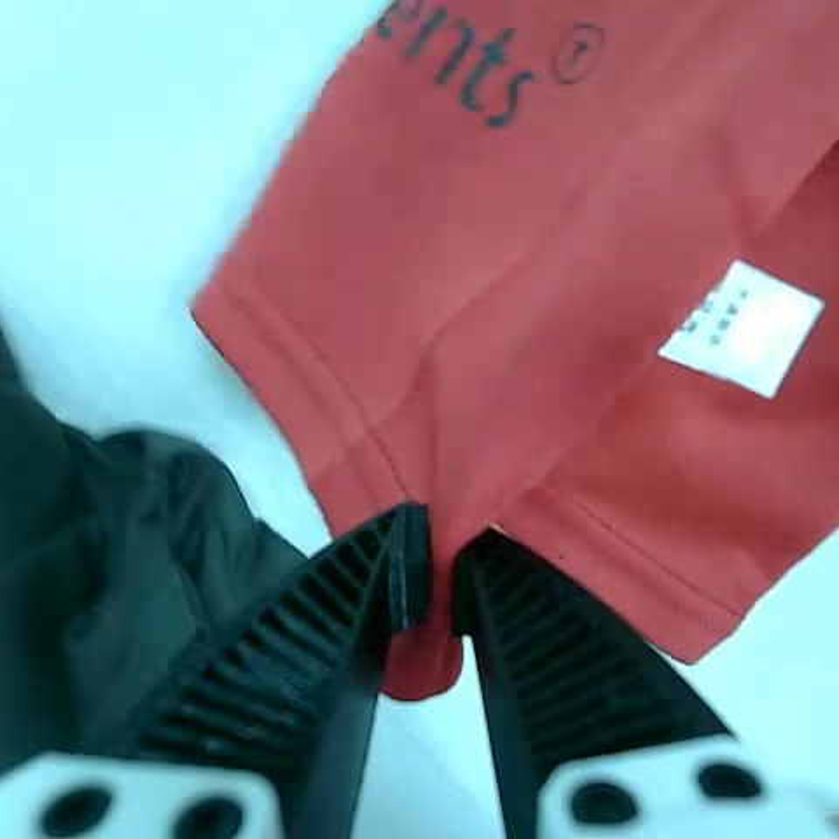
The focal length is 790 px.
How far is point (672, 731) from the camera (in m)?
0.082
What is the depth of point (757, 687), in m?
0.234
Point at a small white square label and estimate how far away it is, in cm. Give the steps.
Location: (741, 327)
Edges: (717, 378), (768, 273)
Size in the image = √((768 - 717)² + (378 - 273)²) = 117 px
True size ≈ 2.8 cm
Distance = focal length × true size / size in the image = 790 × 2.8 / 117 = 18.9 cm
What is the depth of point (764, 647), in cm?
22.9
